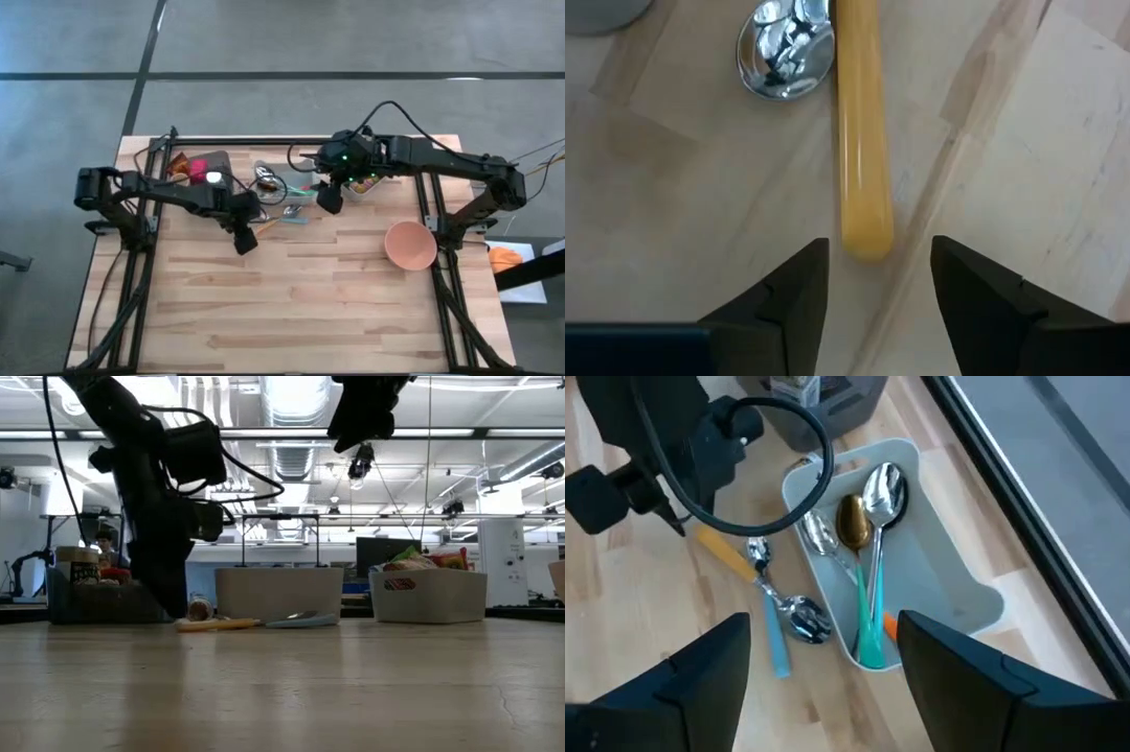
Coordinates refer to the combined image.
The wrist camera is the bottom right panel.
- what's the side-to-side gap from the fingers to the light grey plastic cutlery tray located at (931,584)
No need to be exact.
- Around 127 millimetres to the right.
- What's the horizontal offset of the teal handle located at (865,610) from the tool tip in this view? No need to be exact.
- 50 millimetres to the right, approximately.
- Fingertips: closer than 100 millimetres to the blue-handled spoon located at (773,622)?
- No
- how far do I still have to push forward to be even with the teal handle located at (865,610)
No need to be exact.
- Roughly 192 millimetres.
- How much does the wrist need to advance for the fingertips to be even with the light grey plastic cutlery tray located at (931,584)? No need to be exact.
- About 246 millimetres along the axis.
